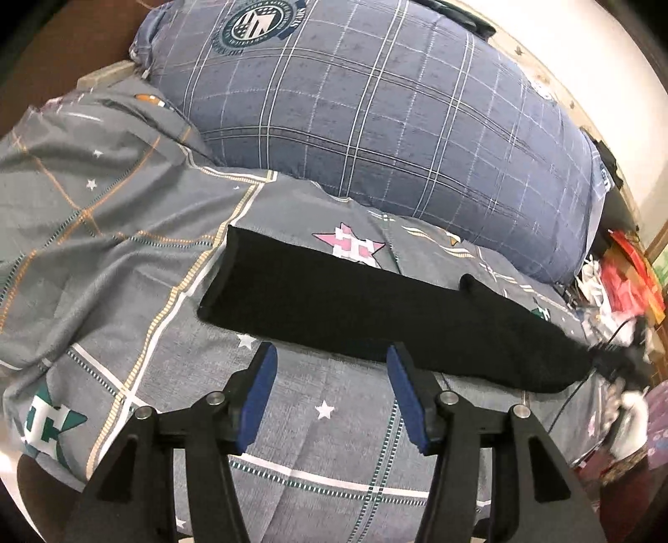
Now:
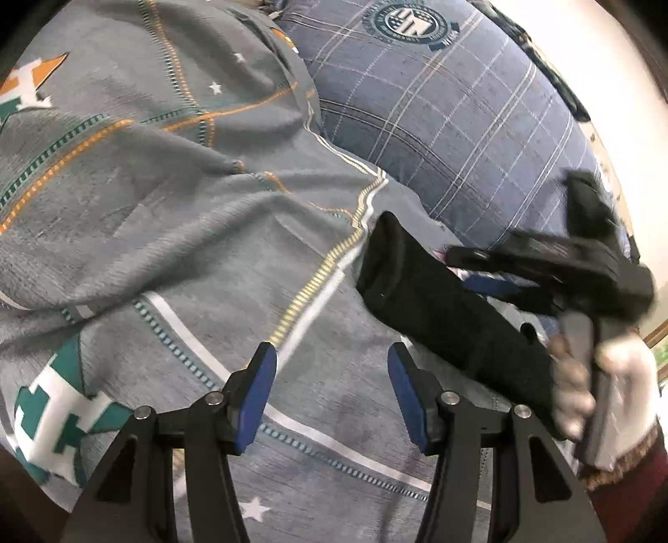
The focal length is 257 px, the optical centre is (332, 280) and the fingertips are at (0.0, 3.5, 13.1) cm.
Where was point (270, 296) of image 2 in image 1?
[139, 327]
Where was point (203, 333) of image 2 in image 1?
[104, 361]
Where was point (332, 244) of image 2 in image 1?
[185, 272]
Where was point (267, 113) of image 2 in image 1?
[137, 180]
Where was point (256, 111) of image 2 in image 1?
[127, 184]
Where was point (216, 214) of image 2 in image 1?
[92, 287]
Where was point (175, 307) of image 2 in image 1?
[87, 349]
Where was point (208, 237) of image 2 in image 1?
[91, 302]
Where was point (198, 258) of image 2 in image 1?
[96, 315]
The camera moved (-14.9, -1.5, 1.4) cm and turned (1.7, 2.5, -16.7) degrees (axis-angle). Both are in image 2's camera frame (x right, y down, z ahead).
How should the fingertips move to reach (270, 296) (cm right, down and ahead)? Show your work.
Same point in image 1: (139, 327)
Lens distortion: too large to triangulate
Estimated depth ≈ 15.7 cm
Right of the camera = (x - centre x) · depth / focal length = (270 - 332) · 15.7 / 257 = -3.8 cm
Down from the camera = (y - centre y) · depth / focal length = (296 - 280) · 15.7 / 257 = 1.0 cm
Offset = (right, down, depth) - fingertips = (-3.8, 1.0, 15.7) - (0.0, 3.5, 13.1) = (-3.8, -2.5, 2.6) cm
Between the fingers? no
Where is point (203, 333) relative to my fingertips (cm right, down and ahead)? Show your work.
Same point in image 1: (104, 361)
Lens distortion: too large to triangulate
Estimated depth ≈ 12.4 cm
Right of the camera ≈ -7.0 cm
Down from the camera ≈ 2.8 cm
Offset = (right, down, depth) - fingertips = (-7.0, 2.8, 12.4) - (0.0, 3.5, 13.1) = (-7.0, -0.7, -0.7) cm
Between the fingers? no
